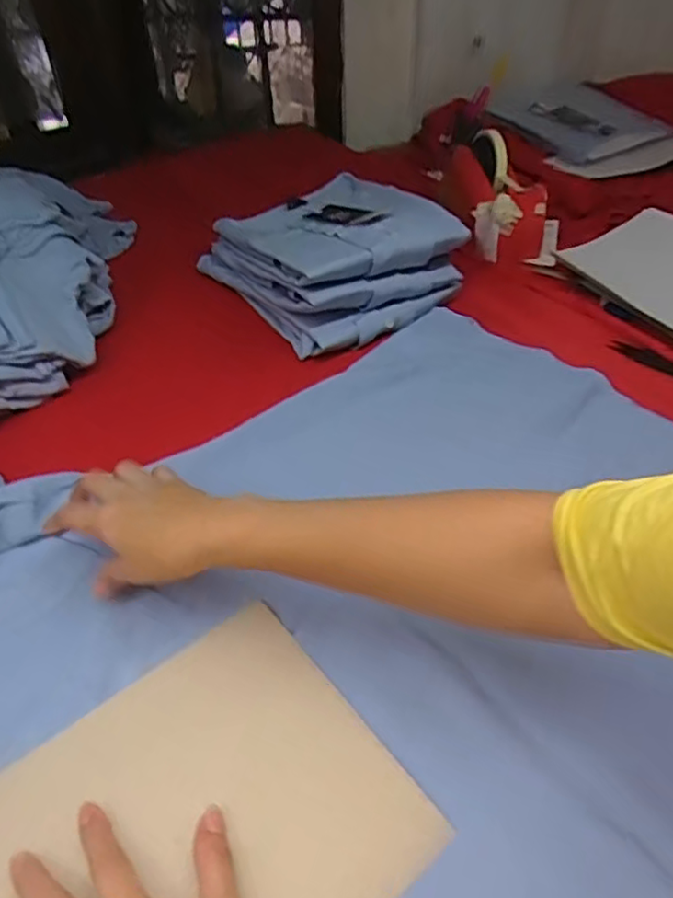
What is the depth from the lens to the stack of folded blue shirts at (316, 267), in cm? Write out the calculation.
Opposite edges: (244, 301), (458, 219)
True span parallel to the image plane ≈ 27.5 cm
Apparent span = sqrt((458 - 244)^2 + (301 - 219)^2) = 229 px
Focal length ≈ 640 px
Depth = focal length * true span / apparent span = 640 * 27.5 / 229 = 76.9 cm
